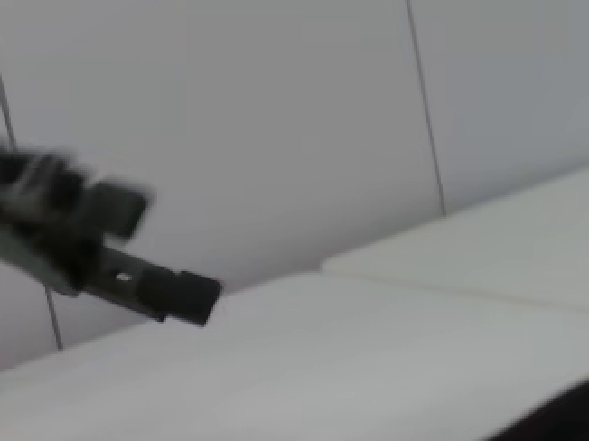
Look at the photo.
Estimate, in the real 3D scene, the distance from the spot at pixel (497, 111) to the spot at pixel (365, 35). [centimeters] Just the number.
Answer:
16.8
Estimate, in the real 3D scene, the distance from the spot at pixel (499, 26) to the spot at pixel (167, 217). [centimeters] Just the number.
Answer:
39.1
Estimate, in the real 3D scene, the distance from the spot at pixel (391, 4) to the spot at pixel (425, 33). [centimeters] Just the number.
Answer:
4.6
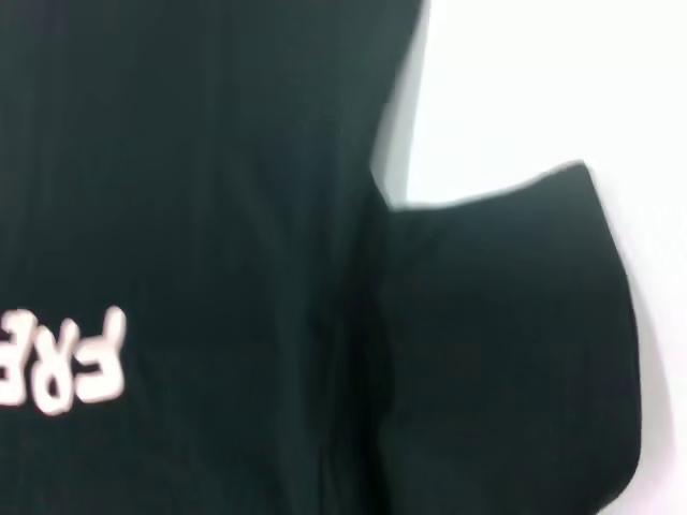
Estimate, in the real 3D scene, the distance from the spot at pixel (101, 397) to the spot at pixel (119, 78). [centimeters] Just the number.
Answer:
18.9
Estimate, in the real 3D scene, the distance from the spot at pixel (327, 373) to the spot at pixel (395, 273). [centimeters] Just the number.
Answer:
5.2
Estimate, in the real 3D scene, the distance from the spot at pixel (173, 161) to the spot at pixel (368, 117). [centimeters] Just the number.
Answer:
12.0
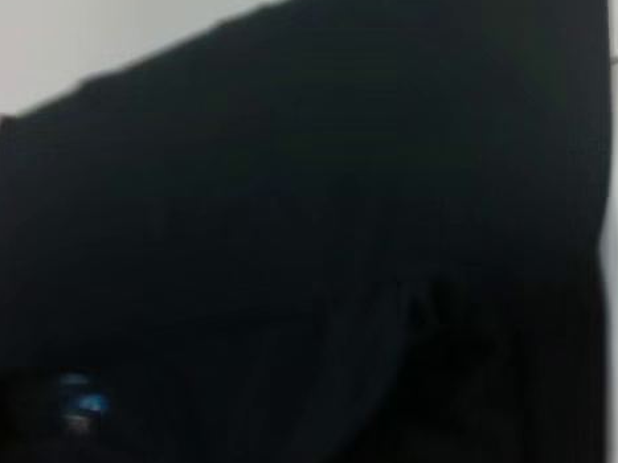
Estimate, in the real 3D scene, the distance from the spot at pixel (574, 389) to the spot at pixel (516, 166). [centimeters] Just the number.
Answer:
11.4
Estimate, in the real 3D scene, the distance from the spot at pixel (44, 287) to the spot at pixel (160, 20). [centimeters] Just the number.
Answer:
23.3
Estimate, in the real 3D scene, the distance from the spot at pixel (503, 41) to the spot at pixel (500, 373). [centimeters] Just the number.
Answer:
18.3
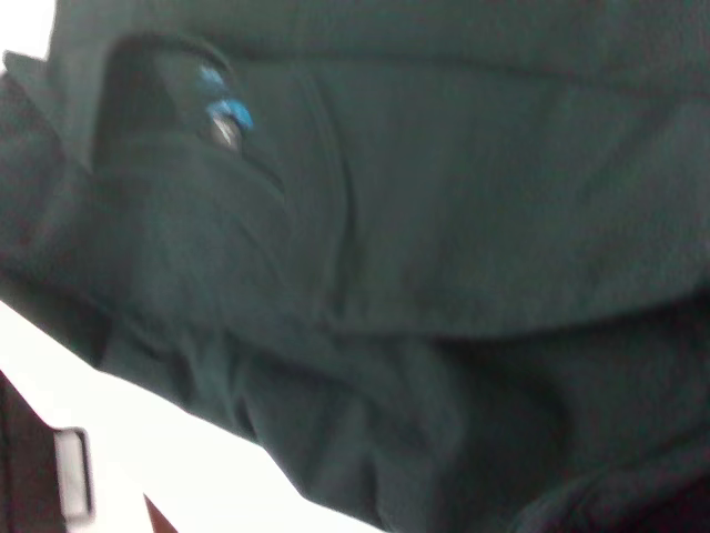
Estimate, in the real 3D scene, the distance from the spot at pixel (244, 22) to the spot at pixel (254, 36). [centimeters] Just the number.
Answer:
1.1
